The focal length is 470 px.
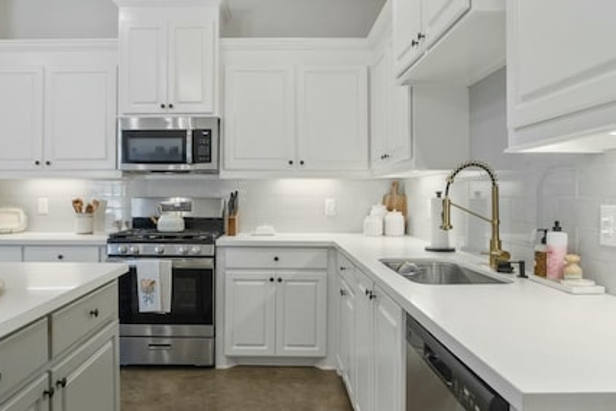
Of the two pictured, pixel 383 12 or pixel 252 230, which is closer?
pixel 383 12

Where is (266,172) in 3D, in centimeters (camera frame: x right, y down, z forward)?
(-31, -24, 342)

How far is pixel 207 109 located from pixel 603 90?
2.73 m

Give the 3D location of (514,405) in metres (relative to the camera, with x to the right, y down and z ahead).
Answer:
(0.33, 0.32, 0.76)

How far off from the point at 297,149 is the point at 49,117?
1877mm

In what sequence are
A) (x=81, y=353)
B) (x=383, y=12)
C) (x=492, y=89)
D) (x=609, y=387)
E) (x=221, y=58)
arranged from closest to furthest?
(x=609, y=387)
(x=81, y=353)
(x=492, y=89)
(x=383, y=12)
(x=221, y=58)

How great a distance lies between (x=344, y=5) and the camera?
3798mm

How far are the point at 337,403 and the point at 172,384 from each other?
1042 millimetres

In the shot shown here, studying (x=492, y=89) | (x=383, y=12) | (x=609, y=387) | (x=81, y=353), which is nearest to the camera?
(x=609, y=387)

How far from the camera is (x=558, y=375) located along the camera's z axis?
0.79 m

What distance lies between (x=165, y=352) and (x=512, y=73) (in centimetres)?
271

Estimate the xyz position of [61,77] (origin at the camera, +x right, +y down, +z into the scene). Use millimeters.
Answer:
(-1853, -959, 3398)

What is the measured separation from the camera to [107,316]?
179cm

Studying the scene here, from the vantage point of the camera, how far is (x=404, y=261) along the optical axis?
224 centimetres

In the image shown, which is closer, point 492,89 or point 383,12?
point 492,89

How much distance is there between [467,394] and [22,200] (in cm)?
386

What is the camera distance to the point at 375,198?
3767 millimetres

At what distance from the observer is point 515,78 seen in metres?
1.29

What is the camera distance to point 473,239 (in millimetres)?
2444

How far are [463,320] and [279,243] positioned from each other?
209 cm

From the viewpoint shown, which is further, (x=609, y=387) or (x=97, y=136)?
(x=97, y=136)

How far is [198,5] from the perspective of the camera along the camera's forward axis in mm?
3280

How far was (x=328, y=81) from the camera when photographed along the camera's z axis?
3427mm
